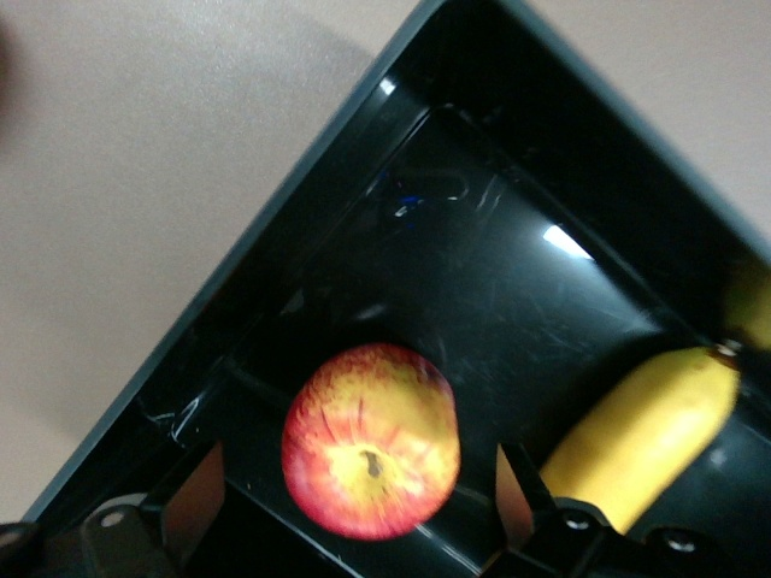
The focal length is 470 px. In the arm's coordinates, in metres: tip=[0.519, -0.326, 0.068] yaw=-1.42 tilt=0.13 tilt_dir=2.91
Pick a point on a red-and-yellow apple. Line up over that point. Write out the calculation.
Red-and-yellow apple: at (371, 440)
Going straight down, the gripper lands at: (361, 461)
Error right in the picture ≈ 0.003 m
Error up in the picture ≈ 0.009 m
Picture right, in the arm's axes = (cos(yaw), sin(yaw)) = (cos(-1.42), sin(-1.42)) = (0.150, -0.989)
Picture up, in the arm's axes = (-sin(yaw), cos(yaw)) = (0.989, 0.150)
Move = error right × picture right + error up × picture up = 0.003 × (0.150, -0.989) + 0.009 × (0.989, 0.150) = (0.009, -0.002) m
New position = tip + move = (0.519, -0.326) + (0.009, -0.002) = (0.528, -0.328) m
Distance to move = √(0.009² + (-0.002)²) = 0.009 m
Already lined up (within 0.02 m)? 0.009 < 0.02, so yes
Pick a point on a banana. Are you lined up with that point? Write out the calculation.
Banana: at (645, 434)
Going straight down, the gripper lands at: (361, 461)
Error right in the picture ≈ 0.119 m
Error up in the picture ≈ -0.008 m (measured in the arm's xy plane; from this camera angle, the point appears above the landing spot)
Picture right, in the arm's axes = (cos(yaw), sin(yaw)) = (cos(-1.42), sin(-1.42)) = (0.150, -0.989)
Picture up, in the arm's axes = (-sin(yaw), cos(yaw)) = (0.989, 0.150)
Move = error right × picture right + error up × picture up = 0.119 × (0.150, -0.989) + (-0.008) × (0.989, 0.150) = (0.010, -0.119) m
New position = tip + move = (0.519, -0.326) + (0.010, -0.119) = (0.529, -0.445) m
Distance to move = √(0.010² + (-0.119)²) = 0.119 m
Lined up (within 0.02 m)? 0.119 ≥ 0.02, so no
